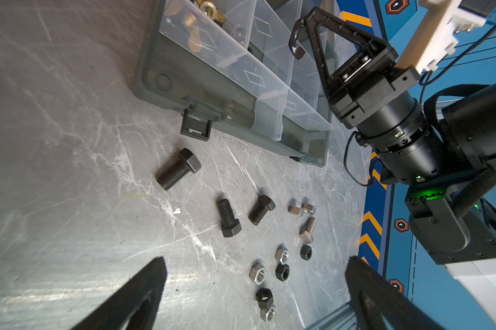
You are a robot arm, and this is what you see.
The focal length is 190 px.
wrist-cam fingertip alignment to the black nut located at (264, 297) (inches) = 0.6 to the right; 9.1 down
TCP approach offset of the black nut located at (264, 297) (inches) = 4.6
